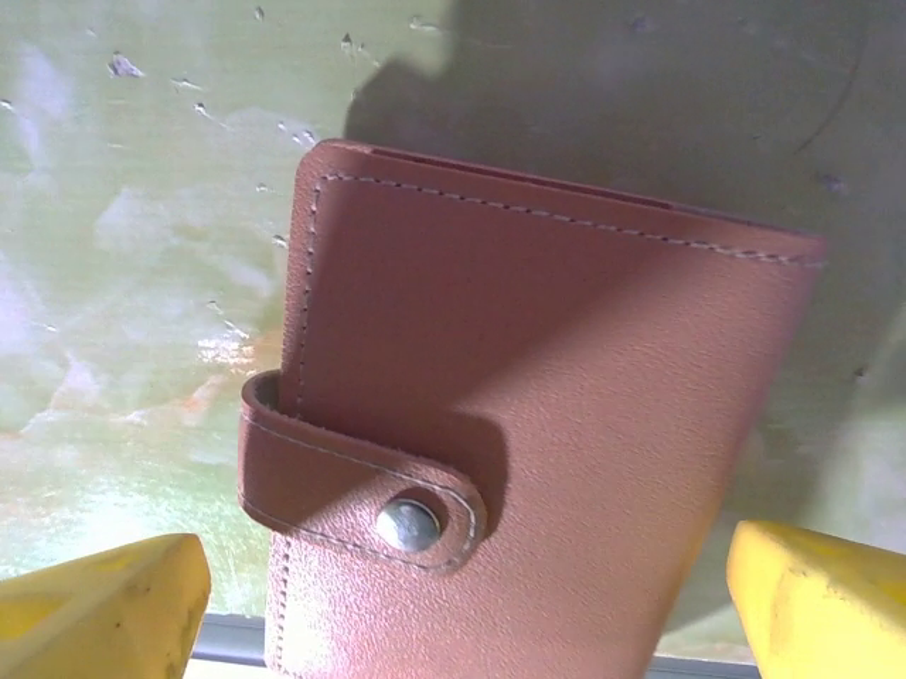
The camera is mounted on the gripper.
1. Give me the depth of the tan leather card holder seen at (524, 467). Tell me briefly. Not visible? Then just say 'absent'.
The tan leather card holder seen at (524, 467) sits 0.08 m from the camera.
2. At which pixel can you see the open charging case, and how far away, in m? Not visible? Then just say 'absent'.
absent
